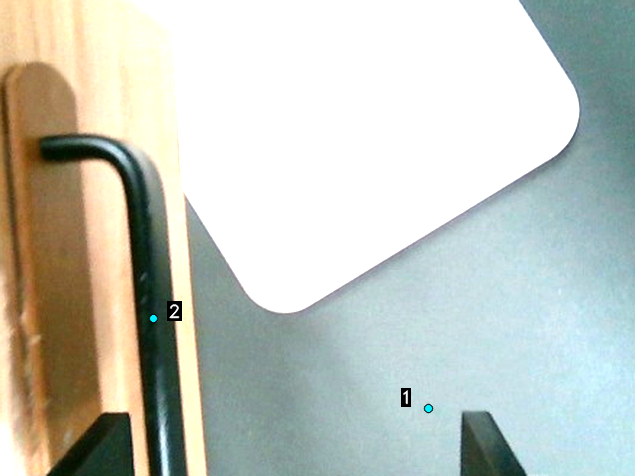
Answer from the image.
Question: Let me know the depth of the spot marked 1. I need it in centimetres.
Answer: 42.0 centimetres

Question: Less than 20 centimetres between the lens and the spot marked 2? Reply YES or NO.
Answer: YES

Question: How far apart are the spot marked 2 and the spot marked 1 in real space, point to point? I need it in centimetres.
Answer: 32.0 centimetres

